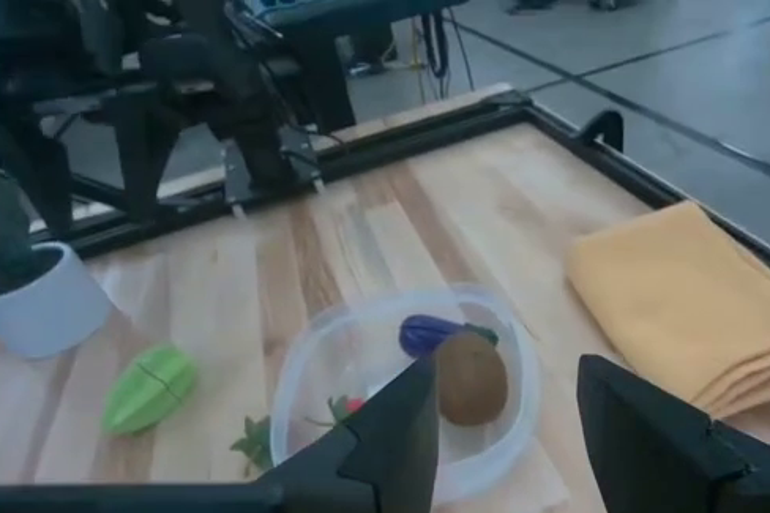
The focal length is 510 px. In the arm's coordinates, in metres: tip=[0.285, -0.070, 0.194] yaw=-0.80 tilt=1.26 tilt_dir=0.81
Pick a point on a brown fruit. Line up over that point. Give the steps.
Brown fruit: at (470, 373)
Spot straight below the gripper: below the image
Gap right in the image ≈ -0.025 m
Gap up in the image ≈ 0.148 m
Image right, in the arm's axes = (cos(yaw), sin(yaw)) = (cos(-0.80), sin(-0.80)) = (0.697, -0.717)
Image up, in the arm's axes = (-sin(yaw), cos(yaw)) = (0.717, 0.697)
Move = gap right × image right + gap up × image up = -0.025 × (0.697, -0.717) + 0.148 × (0.717, 0.697) = (0.089, 0.121) m
Goal = tip + move = (0.285, -0.070) + (0.089, 0.121) = (0.374, 0.051) m
Length of the move = √(0.089² + 0.121²) = 0.150 m
Lined up to begin with (within 0.02 m)? 0.150 ≥ 0.02, so no
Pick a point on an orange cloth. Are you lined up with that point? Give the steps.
Orange cloth: at (723, 332)
Spot straight below the gripper: below the image
Gap right in the image ≈ 0.146 m
Gap up in the image ≈ 0.178 m
Image right, in the arm's axes = (cos(yaw), sin(yaw)) = (cos(-0.80), sin(-0.80)) = (0.697, -0.717)
Image up, in the arm's axes = (-sin(yaw), cos(yaw)) = (0.717, 0.697)
Move = gap right × image right + gap up × image up = 0.146 × (0.697, -0.717) + 0.178 × (0.717, 0.697) = (0.229, 0.019) m
Goal = tip + move = (0.285, -0.070) + (0.229, 0.019) = (0.514, -0.051) m
Length of the move = √(0.229² + 0.019²) = 0.230 m
Lined up (within 0.02 m)? 0.230 ≥ 0.02, so no
